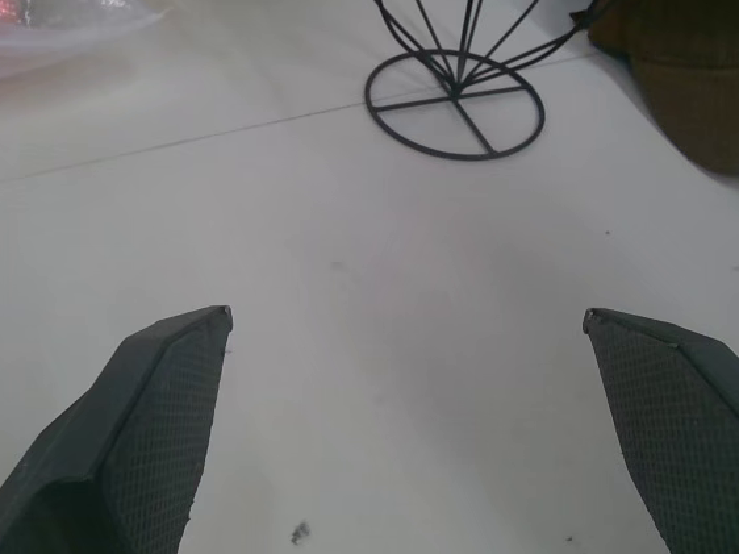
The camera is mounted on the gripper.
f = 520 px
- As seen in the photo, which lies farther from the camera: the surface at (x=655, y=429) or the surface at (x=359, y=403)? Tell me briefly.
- The surface at (x=359, y=403) is the more distant one.
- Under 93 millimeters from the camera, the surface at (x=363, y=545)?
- no
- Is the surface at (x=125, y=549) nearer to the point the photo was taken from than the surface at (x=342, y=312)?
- yes
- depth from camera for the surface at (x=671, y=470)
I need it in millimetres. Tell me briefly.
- Close to 76 millimeters.
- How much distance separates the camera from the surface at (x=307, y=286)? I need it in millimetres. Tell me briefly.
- Roughly 255 millimeters from the viewpoint.
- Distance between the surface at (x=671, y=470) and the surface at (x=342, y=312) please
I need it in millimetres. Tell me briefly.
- It comes to 181 millimeters.
